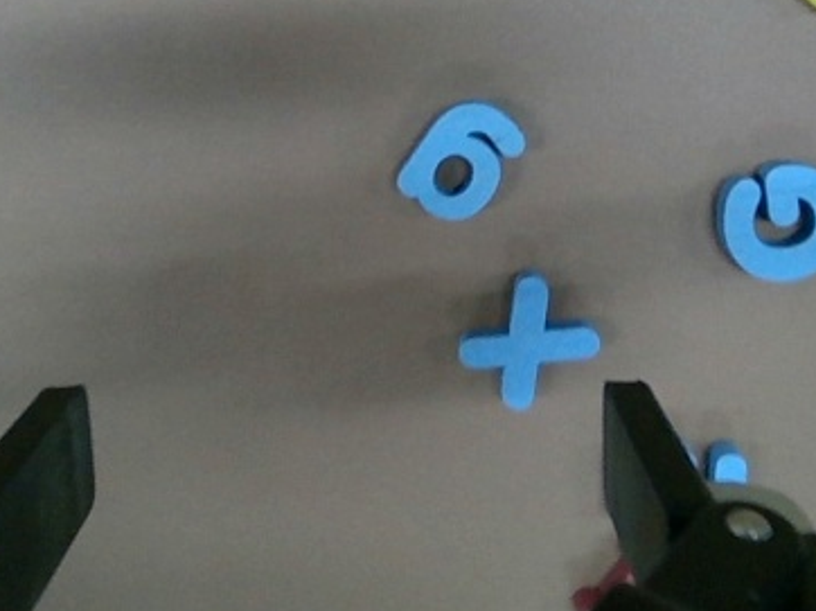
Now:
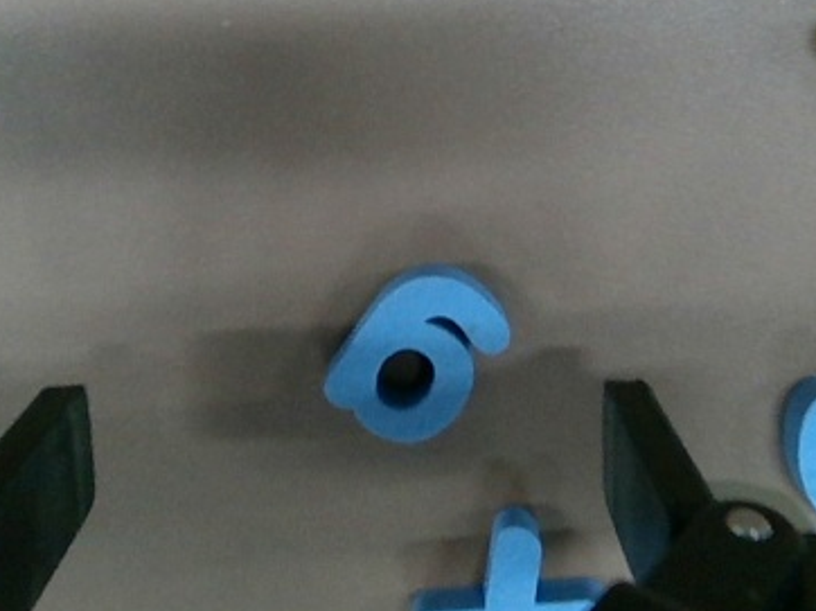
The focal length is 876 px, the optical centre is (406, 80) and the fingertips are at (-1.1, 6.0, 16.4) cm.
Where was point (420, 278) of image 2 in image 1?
[463, 105]
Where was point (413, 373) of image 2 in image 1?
[458, 172]
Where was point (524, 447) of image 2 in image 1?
[535, 227]
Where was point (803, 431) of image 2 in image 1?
[727, 206]
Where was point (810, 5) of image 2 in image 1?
out of view
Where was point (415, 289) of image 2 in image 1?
[460, 113]
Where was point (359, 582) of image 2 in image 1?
[422, 327]
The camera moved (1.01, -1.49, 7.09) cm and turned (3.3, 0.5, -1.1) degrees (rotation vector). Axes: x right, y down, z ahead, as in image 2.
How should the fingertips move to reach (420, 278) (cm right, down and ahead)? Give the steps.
Match in image 1: (463, 105)
Lens distortion: small
Corrected for the turn = (463, 105) rotated by (-3.3, -0.5, 1.1) degrees = (455, 157)
Parallax in y = 157 - 278 = -121 px
Pixels from centre = 157 - 80 = 77 px
Depth = (focal length * move down - pixels from centre * move ahead) / parallax = (876 * (-1.49) - 77 * 7.09) / (-121) = (-1305.24 - 545.93) / (-121) = -1851.17 / (-121) = 15.3 cm
Right of the camera = (x - centre x) * depth / focal length = (420 - 406) * 15.3 / 876 = 0.2 cm
Down from the camera = (y - centre y) * depth / focal length = (278 - 80) * 15.3 / 876 = 3.5 cm
Offset = (right, down, depth) - fingertips = (0.2, 3.5, 15.3) - (-1.1, 6.0, 16.4) = (1.3, -2.5, -1.1) cm
If I closed now, would that point be between the fingertips? no
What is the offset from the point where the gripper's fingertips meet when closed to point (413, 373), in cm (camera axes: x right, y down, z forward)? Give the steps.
Match in image 1: (458, 172)
Lens distortion: small
Corrected for the turn = (458, 172) rotated by (-3.3, -0.5, 1.1) degrees = (448, 224)
Parallax in y = 224 - 373 = -149 px
Pixels from centre = 224 - 80 = 144 px
Depth = (focal length * move down - pixels from centre * move ahead) / parallax = (876 * (-1.49) - 144 * 7.09) / (-149) = (-1305.24 - 1020.96) / (-149) = -2326.2 / (-149) = 15.6 cm
Right of the camera = (x - centre x) * depth / focal length = (413 - 406) * 15.6 / 876 = 0.1 cm
Down from the camera = (y - centre y) * depth / focal length = (373 - 80) * 15.6 / 876 = 5.2 cm
Offset = (right, down, depth) - fingertips = (0.1, 5.2, 15.6) - (-1.1, 6.0, 16.4) = (1.2, -0.8, -0.8) cm
If I closed now, would that point be between the fingertips? yes
